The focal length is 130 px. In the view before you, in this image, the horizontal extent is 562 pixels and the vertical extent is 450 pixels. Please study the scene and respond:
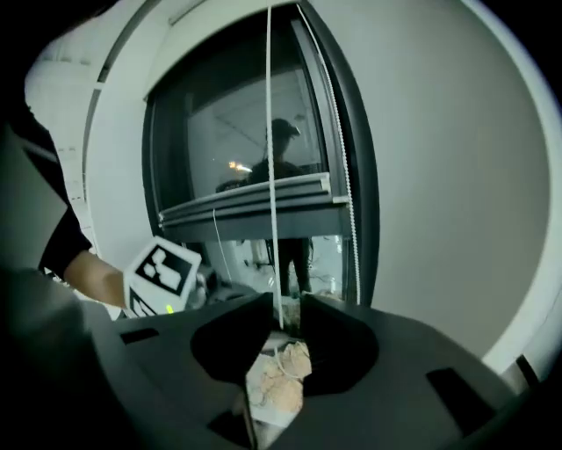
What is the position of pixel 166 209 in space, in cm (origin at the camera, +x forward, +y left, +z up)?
(48.0, 52.0, 6.7)

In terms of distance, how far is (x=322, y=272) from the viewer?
473 millimetres

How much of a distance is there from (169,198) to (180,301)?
22.07 inches

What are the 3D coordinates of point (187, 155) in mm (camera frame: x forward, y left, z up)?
(398, 354, 259)

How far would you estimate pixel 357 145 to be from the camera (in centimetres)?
19.9

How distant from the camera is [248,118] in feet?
1.014

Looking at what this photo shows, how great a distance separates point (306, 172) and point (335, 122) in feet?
0.423

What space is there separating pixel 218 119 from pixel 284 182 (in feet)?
1.066

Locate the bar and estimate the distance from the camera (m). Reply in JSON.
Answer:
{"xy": [247, 198], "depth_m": 0.326}

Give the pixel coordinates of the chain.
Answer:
[270,133]

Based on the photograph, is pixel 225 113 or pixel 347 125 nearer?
pixel 347 125

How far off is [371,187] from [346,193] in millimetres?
55

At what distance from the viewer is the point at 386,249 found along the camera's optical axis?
8.01 inches

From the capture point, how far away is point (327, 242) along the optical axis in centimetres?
43.7

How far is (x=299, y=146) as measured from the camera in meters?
0.282

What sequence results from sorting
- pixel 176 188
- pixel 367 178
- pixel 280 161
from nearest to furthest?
pixel 367 178, pixel 280 161, pixel 176 188

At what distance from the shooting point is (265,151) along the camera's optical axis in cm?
31.4

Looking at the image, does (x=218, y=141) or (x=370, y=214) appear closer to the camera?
(x=370, y=214)

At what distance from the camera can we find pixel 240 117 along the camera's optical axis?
0.315 meters
